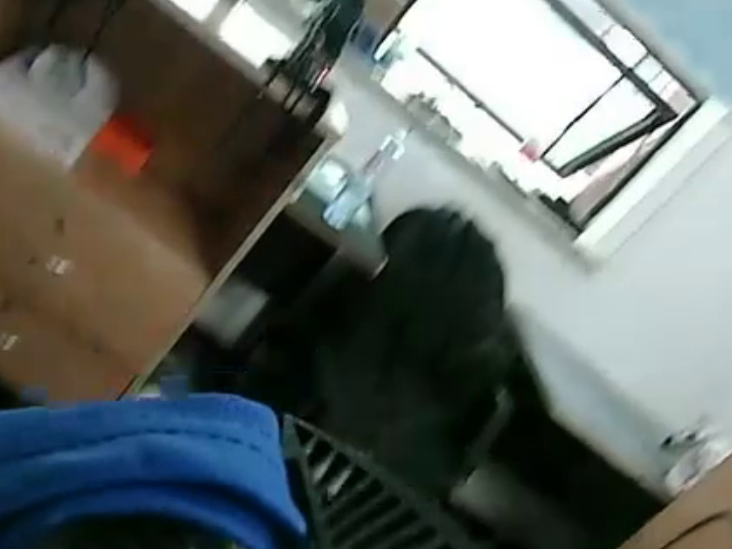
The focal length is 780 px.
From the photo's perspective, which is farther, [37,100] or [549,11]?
[549,11]

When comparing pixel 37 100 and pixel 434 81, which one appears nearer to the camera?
pixel 37 100

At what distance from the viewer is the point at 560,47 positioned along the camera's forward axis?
2490mm

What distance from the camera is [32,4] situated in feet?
5.582

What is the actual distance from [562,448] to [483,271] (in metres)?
0.614

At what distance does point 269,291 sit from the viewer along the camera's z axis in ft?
6.844

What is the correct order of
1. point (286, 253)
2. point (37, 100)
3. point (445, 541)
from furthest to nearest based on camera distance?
point (286, 253) > point (37, 100) > point (445, 541)

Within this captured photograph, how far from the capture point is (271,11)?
7.214 feet

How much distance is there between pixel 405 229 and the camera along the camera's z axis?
1.982m

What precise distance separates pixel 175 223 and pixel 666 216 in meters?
1.654

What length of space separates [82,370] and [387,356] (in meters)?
0.714

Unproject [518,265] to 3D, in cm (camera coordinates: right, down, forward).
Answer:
(51.1, -2.8, 268.3)

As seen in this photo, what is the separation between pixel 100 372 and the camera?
5.526ft

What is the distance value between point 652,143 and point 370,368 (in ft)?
4.183

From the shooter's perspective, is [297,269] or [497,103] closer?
[297,269]

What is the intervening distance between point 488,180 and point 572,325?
57.9cm

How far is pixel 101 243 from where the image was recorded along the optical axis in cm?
158.4

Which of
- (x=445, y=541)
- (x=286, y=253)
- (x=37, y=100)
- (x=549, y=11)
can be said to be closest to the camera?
(x=445, y=541)

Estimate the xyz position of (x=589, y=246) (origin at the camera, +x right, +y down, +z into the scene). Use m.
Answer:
(0.736, -0.090, 2.654)

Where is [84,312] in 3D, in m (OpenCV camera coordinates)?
(-0.598, 0.081, 1.639)

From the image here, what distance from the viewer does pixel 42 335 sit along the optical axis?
5.468 feet

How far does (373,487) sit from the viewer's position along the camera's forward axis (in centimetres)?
10.6

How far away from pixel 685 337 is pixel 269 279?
1.480 metres
